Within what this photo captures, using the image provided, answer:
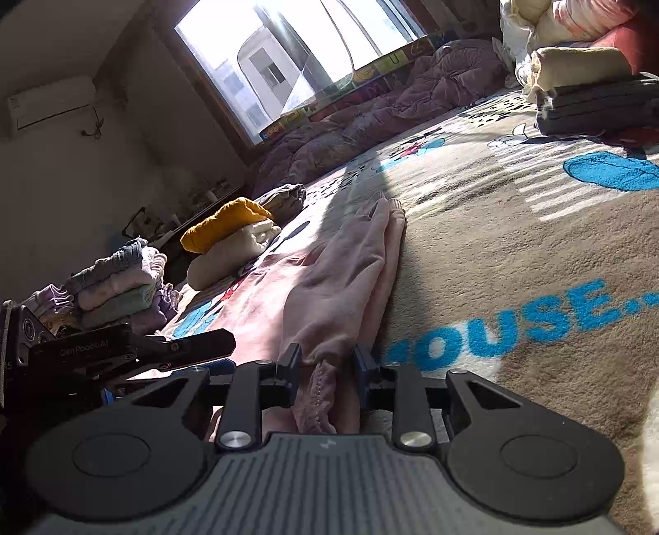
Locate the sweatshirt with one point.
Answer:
[329,288]

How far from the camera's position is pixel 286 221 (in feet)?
2.709

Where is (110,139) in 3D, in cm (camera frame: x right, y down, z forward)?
(-170.4, -109.9, 179.4)

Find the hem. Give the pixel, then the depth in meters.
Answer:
(319, 390), 0.126 meters

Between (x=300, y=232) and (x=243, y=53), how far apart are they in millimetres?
1821

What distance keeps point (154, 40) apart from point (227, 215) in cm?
226.1

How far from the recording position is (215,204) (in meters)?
1.834

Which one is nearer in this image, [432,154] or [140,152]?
[432,154]

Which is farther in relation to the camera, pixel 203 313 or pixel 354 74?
pixel 354 74

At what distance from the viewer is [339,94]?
153.8 cm

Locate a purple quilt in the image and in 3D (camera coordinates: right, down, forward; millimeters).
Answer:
(370, 115), at (221, -804, 1349)

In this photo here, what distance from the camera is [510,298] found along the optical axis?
0.149 meters

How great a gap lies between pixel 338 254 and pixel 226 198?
1.879 meters

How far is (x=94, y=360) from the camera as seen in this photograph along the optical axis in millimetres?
128

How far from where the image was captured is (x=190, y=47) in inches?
63.08

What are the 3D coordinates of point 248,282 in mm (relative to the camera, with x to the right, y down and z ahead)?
(-115, 5, 449)

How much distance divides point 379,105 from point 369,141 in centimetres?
26.4

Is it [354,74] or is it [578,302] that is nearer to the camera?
[578,302]

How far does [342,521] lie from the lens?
0.120 feet

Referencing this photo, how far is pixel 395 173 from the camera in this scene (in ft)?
1.807
